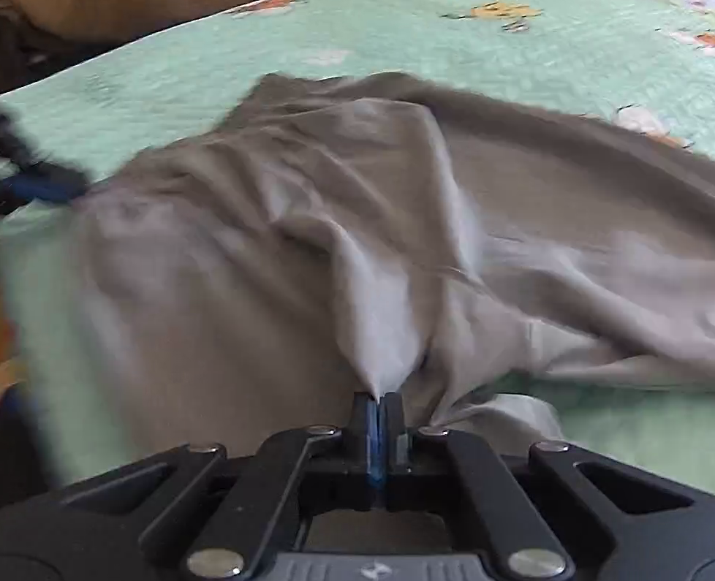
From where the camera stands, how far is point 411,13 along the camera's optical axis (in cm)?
58.8

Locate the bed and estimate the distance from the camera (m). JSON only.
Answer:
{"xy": [596, 39], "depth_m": 0.509}

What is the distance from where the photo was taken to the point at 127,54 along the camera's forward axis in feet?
1.853

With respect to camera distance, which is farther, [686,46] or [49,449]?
[686,46]

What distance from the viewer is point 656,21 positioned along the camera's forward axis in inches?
22.83

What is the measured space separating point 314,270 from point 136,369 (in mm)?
81

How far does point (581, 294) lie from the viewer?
0.190 meters

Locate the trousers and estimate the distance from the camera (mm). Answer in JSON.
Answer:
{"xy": [377, 207], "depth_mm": 234}

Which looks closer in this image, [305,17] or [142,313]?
[142,313]

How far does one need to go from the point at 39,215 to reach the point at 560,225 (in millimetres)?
336

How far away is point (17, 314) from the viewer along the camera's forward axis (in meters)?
0.267

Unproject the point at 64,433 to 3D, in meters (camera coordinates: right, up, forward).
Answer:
(-0.128, -0.063, 0.207)

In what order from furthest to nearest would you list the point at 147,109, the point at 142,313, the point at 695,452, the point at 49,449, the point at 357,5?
the point at 357,5 → the point at 147,109 → the point at 142,313 → the point at 49,449 → the point at 695,452

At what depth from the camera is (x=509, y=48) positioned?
1.611 ft

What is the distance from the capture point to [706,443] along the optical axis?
17.4cm

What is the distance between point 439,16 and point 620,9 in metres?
0.270

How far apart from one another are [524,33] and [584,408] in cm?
48.3

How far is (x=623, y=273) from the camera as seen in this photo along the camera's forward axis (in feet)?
0.670

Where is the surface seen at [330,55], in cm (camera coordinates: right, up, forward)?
(-2.8, 23.2, 50.3)
